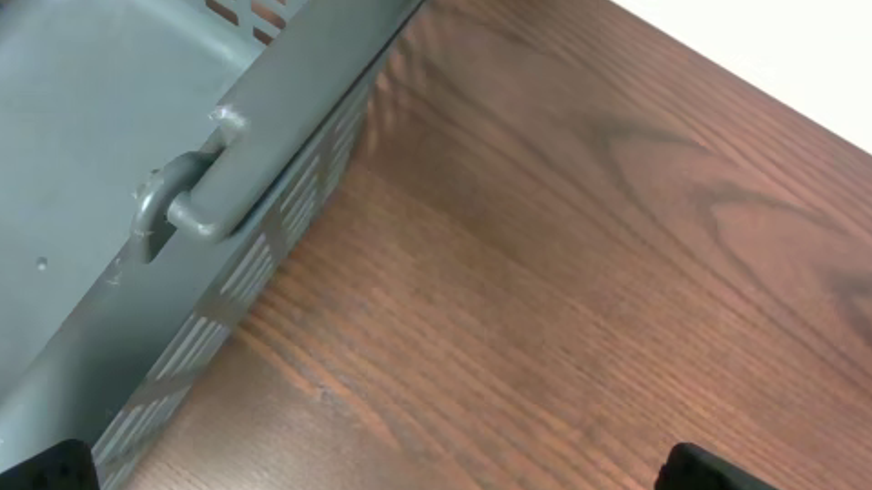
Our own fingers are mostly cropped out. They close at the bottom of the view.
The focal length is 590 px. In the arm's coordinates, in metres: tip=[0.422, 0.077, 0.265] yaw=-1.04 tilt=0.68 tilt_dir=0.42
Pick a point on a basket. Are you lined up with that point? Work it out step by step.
Basket: pixel (73, 117)
Where the gripper would land if lowered vertically: (331, 420)
Offset right in the image ≈ -0.172 m
Offset up in the image ≈ 0.190 m
Image right, in the arm's axes = (cos(yaw), sin(yaw)) = (cos(-1.04), sin(-1.04)) = (0.506, -0.862)
Image up, in the arm's axes = (-sin(yaw), cos(yaw)) = (0.862, 0.506)
Move = offset right * image right + offset up * image up = -0.172 * (0.506, -0.862) + 0.190 * (0.862, 0.506) = (0.077, 0.244) m
Target = tip + move = (0.422, 0.077) + (0.077, 0.244) = (0.499, 0.321) m
Length of the move = sqrt(0.077^2 + 0.244^2) = 0.256 m
Lined up (within 0.02 m)? 0.256 >= 0.02, so no
